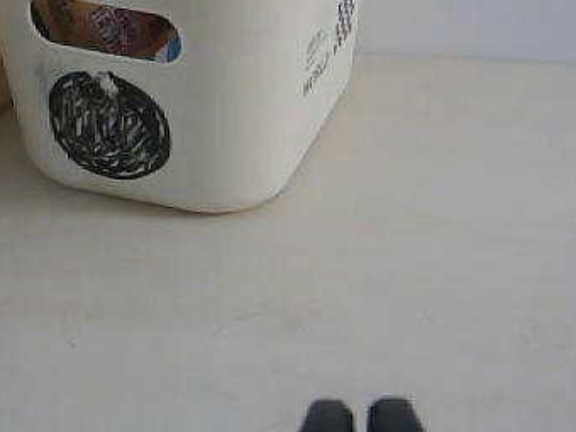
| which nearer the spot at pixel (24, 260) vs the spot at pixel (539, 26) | spot at pixel (24, 260) |
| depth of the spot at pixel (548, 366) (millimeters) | 375 |
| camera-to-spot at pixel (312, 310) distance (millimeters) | 406 |
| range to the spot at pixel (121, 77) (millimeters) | 423 |
